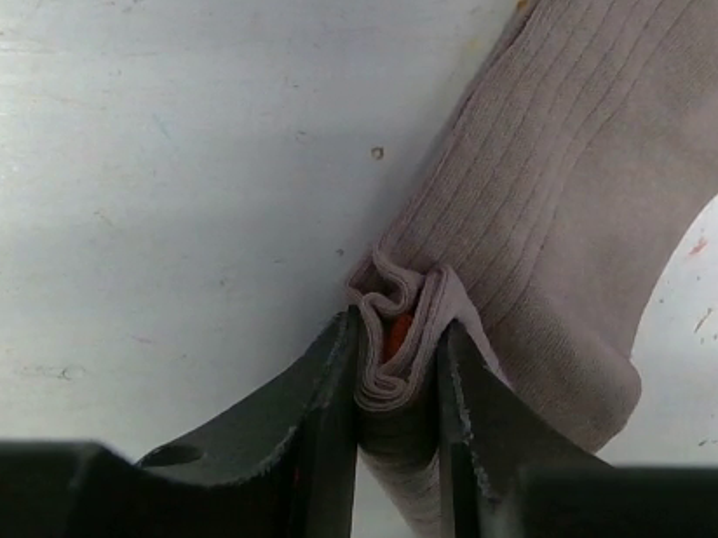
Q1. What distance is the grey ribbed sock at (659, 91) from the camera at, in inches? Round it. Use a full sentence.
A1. The camera sees the grey ribbed sock at (659, 91) at a depth of 6 in.

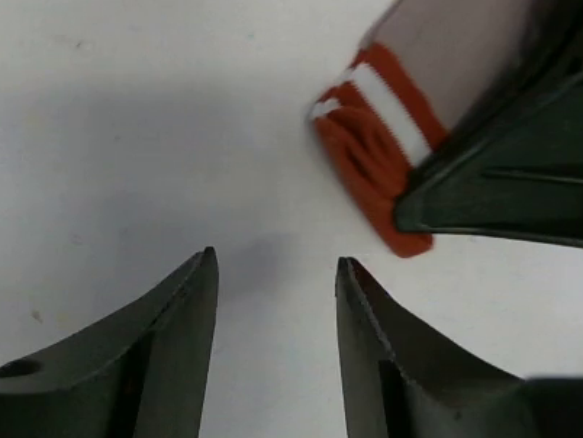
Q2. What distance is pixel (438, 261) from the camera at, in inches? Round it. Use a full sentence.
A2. The camera sees pixel (438, 261) at a depth of 10 in.

